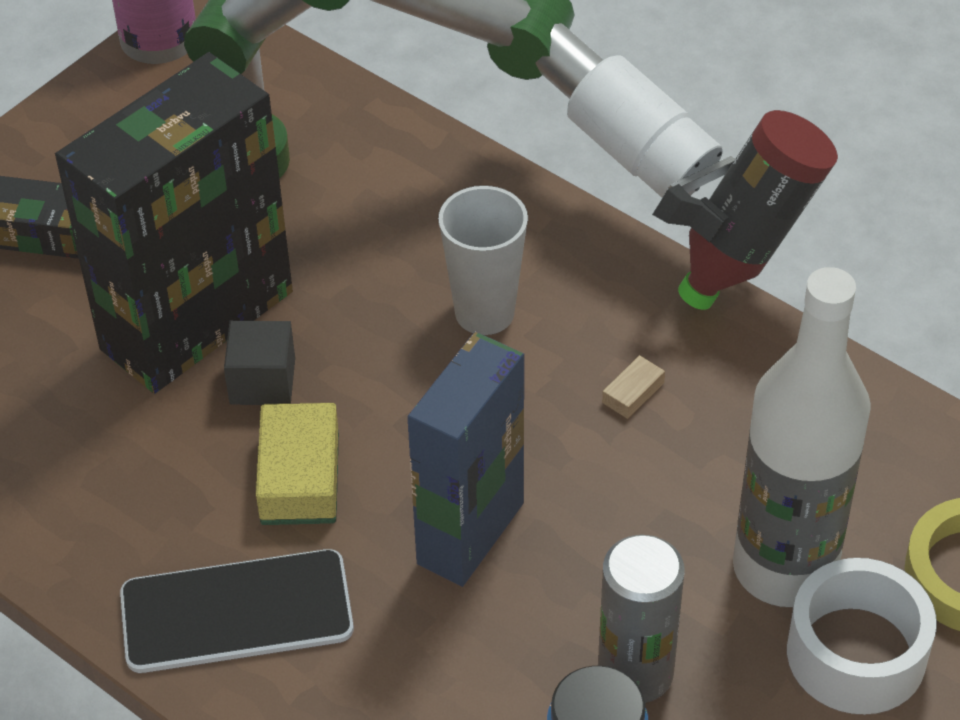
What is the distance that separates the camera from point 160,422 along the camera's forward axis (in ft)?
5.462

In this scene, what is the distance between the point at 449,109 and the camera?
10.391 feet

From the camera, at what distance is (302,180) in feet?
6.002

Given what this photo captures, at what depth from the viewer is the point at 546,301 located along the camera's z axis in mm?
1739

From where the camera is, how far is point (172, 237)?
1589 millimetres

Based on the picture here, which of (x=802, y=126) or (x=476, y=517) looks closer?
(x=476, y=517)

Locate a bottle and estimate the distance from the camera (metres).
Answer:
(758,203), 1.628 metres

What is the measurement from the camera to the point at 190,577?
156.3 cm

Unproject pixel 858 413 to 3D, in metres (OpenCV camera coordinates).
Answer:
(0.245, 0.035, 1.410)

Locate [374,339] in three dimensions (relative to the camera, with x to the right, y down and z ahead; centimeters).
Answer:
(-8.3, -1.6, 171.6)

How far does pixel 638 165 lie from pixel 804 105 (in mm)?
1533

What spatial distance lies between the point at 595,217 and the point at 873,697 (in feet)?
1.650

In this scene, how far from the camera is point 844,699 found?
1.482 metres

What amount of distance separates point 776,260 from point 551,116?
16.37 inches

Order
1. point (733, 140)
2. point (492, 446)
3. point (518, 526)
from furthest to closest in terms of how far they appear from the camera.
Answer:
point (733, 140)
point (518, 526)
point (492, 446)

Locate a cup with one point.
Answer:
(483, 268)

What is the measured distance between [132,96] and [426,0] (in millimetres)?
358

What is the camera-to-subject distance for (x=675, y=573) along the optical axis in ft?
4.619

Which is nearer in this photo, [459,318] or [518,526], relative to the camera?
[518,526]
